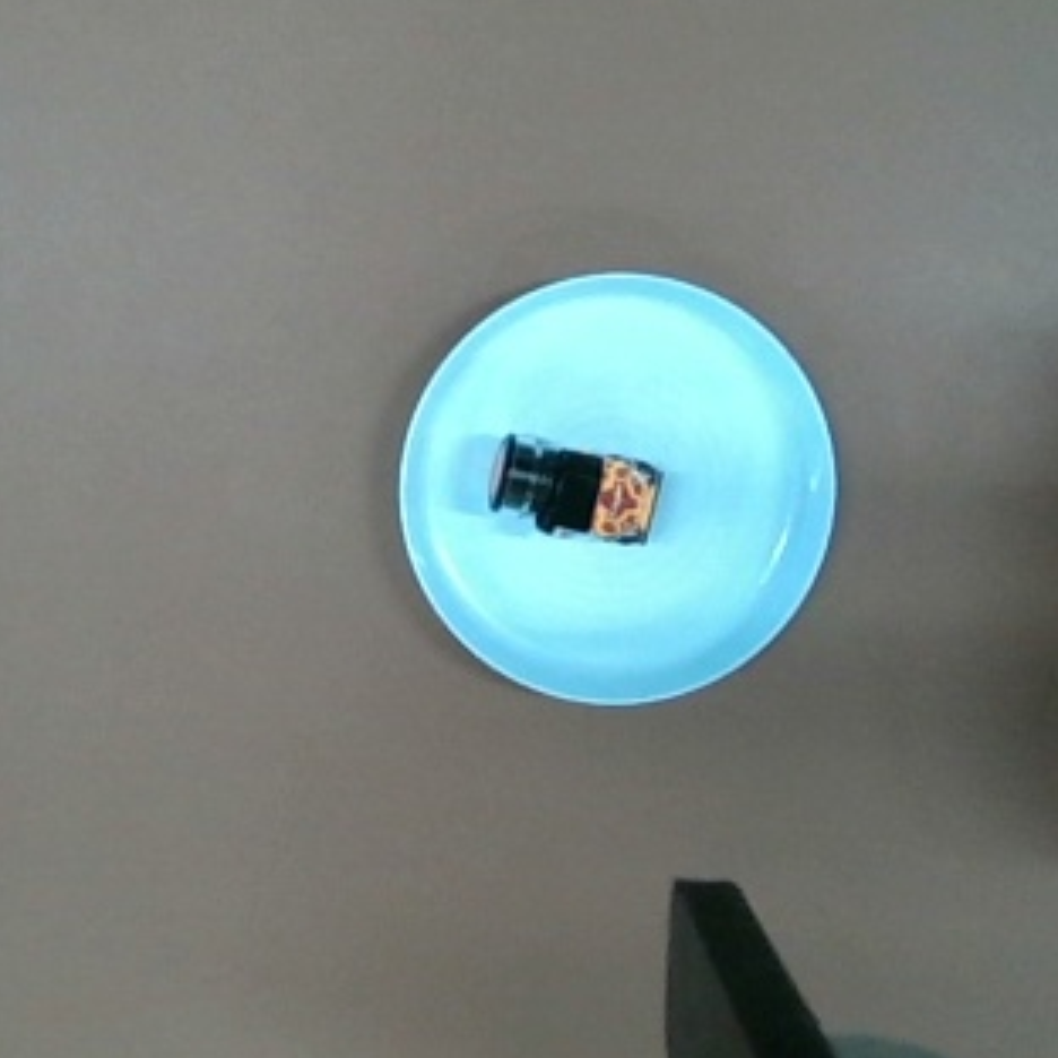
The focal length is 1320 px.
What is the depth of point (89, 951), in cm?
60.1
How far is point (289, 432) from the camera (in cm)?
57.9
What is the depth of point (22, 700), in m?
0.59
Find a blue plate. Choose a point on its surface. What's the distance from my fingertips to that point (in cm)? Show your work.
Where the fingertips would meet: at (280, 952), depth ≈ 16.4 cm
Blue plate: at (629, 364), depth ≈ 56.6 cm
Ahead = object depth − fingertip depth = 56.6 − 16.4 = 40.2 cm
Right of the fingertips ≈ 12.5 cm
Down from the fingertips ≈ -10.1 cm
Straight-line distance = √(ahead² + right² + down²) = √(40.2² + 12.5² + (-10.1)²) = 43.3 cm
